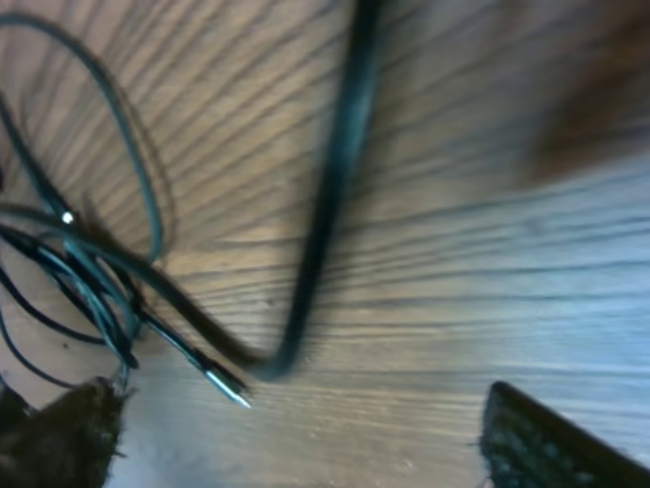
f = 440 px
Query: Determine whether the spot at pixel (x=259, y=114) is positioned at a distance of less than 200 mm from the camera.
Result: yes
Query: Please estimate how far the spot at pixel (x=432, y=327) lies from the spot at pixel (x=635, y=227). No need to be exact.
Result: Around 68 mm, point to point.
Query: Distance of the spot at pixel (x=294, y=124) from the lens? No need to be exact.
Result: I'd say 135 mm.
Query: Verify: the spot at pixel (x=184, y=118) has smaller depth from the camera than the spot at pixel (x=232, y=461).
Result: yes
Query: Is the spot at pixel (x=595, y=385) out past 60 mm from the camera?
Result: yes
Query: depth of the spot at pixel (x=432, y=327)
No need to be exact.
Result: The camera is 154 mm from the spot at pixel (x=432, y=327).
